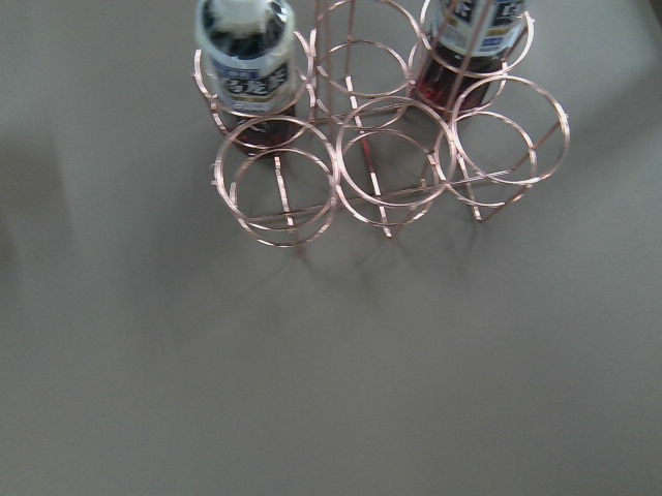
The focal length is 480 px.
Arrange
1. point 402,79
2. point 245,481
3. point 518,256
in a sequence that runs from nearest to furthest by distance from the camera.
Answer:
point 245,481 → point 518,256 → point 402,79

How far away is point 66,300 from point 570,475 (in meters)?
0.48

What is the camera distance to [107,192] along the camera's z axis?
460 millimetres

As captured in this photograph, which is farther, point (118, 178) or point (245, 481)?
point (118, 178)

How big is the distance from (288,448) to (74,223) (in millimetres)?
287

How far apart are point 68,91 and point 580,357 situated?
21.89 inches

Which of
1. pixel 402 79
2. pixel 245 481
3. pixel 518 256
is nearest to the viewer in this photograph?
pixel 245 481

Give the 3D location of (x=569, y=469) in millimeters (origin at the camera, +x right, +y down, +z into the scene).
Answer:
(210, 194, 424)

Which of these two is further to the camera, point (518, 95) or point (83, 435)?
point (518, 95)

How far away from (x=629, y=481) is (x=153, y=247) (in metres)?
0.48

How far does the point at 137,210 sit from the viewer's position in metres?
0.46

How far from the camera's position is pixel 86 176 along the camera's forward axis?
1.518ft

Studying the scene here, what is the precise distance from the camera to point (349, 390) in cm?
43.2

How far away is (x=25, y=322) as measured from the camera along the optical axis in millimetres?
435

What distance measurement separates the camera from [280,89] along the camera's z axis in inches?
13.15

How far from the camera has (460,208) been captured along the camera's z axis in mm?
467

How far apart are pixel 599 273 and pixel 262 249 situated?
1.055ft

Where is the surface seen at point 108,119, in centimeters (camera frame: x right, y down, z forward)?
(-22.0, -13.0, 47.4)

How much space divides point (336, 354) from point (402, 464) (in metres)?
0.11

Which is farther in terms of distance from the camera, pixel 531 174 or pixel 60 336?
pixel 531 174

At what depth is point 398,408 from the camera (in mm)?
430

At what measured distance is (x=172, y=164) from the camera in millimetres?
467

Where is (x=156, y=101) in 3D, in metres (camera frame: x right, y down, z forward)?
(-0.174, -0.149, 0.479)
